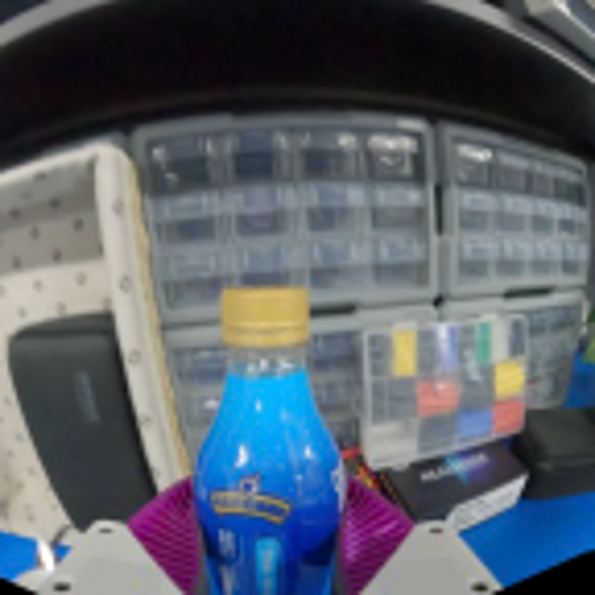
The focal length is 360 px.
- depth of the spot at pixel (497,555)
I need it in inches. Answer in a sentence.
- Along the camera's viewing axis, the spot at pixel (497,555) is 9.0 inches out.
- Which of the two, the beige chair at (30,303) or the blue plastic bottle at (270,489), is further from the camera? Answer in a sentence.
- Looking at the beige chair at (30,303) and the blue plastic bottle at (270,489), the one further back is the beige chair.
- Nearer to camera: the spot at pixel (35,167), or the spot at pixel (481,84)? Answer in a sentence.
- In this photo, of the spot at pixel (35,167) and the spot at pixel (481,84), the one closer to the camera is the spot at pixel (35,167).
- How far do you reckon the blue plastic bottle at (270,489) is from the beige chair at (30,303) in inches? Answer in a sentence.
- The distance separating the blue plastic bottle at (270,489) and the beige chair at (30,303) is roughly 11.9 inches.
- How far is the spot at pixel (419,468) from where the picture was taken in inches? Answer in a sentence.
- The spot at pixel (419,468) sits 12.2 inches from the camera.
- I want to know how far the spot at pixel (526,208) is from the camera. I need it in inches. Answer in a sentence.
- Looking through the camera, the spot at pixel (526,208) is about 13.9 inches away.
